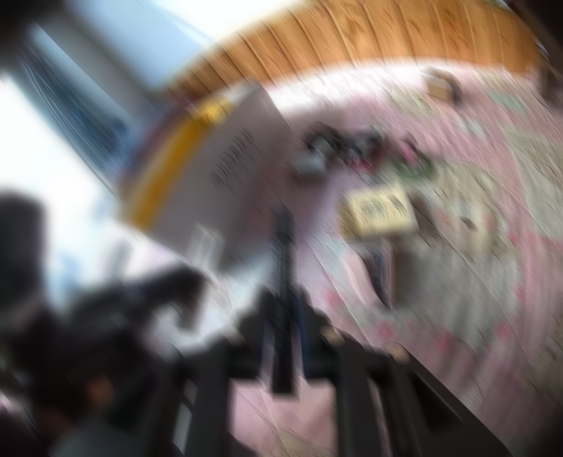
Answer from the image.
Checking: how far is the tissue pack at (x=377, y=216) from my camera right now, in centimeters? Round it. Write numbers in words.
Nineteen centimetres.
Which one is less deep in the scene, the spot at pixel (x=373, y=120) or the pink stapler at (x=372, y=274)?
The pink stapler at (x=372, y=274).
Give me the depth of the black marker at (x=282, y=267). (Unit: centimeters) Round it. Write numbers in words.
Thirteen centimetres.
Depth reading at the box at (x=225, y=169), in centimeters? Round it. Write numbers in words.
Twenty-seven centimetres.
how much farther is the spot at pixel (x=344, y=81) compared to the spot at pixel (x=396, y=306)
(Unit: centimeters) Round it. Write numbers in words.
Twenty-three centimetres.
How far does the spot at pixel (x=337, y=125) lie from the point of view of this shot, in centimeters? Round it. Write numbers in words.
Thirty-two centimetres.
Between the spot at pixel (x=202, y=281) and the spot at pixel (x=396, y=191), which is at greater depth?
The spot at pixel (x=396, y=191).
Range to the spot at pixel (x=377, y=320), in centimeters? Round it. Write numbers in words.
Seventeen centimetres.
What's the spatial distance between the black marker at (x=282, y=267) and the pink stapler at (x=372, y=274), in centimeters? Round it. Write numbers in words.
Nine centimetres.
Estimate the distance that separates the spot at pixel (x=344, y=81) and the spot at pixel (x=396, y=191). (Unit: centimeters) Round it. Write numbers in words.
Thirty-nine centimetres.
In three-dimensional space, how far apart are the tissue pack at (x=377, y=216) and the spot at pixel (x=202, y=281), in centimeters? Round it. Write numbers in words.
Sixteen centimetres.
